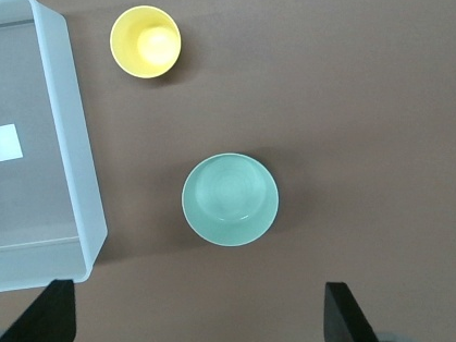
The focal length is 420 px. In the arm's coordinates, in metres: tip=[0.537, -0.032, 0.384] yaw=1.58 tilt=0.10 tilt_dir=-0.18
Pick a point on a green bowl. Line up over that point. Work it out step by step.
Green bowl: pixel (229, 194)
Spot straight below the gripper: (226, 121)
Error right in the picture: about 0.002 m
Error up in the picture: about -0.099 m
Picture right, in the arm's axes = (cos(yaw), sin(yaw)) = (cos(1.58), sin(1.58)) = (-0.009, 1.000)
Picture up, in the arm's axes = (-sin(yaw), cos(yaw)) = (-1.000, -0.009)
Move = error right * picture right + error up * picture up = 0.002 * (-0.009, 1.000) + (-0.099) * (-1.000, -0.009) = (0.099, 0.003) m
New position = tip + move = (0.537, -0.032) + (0.099, 0.003) = (0.636, -0.029) m
Distance to move = sqrt(0.099^2 + 0.003^2) = 0.099 m
Lined up already (within 0.02 m)? 0.099 >= 0.02, so no
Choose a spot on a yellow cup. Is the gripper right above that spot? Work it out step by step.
Yellow cup: pixel (144, 37)
Spot straight below the gripper: (226, 121)
Error right in the picture: about -0.101 m
Error up in the picture: about 0.109 m
Picture right, in the arm's axes = (cos(yaw), sin(yaw)) = (cos(1.58), sin(1.58)) = (-0.009, 1.000)
Picture up, in the arm's axes = (-sin(yaw), cos(yaw)) = (-1.000, -0.009)
Move = error right * picture right + error up * picture up = -0.101 * (-0.009, 1.000) + 0.109 * (-1.000, -0.009) = (-0.108, -0.102) m
New position = tip + move = (0.537, -0.032) + (-0.108, -0.102) = (0.429, -0.134) m
Distance to move = sqrt((-0.108)^2 + (-0.102)^2) = 0.149 m
Lined up (within 0.02 m)? 0.149 >= 0.02, so no
